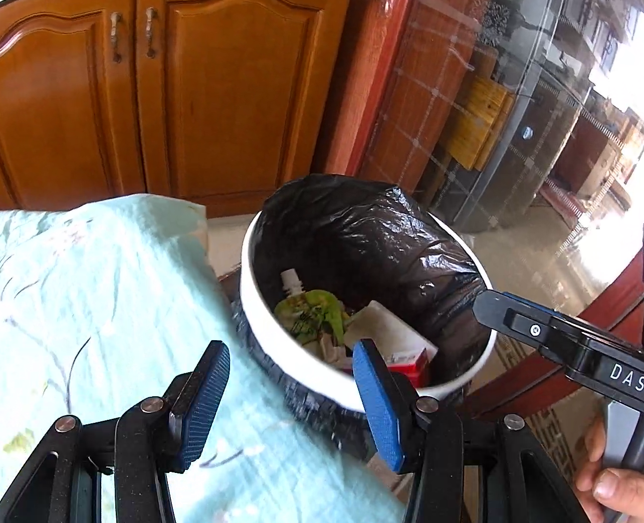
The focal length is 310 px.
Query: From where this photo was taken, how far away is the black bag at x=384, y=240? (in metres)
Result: 0.301
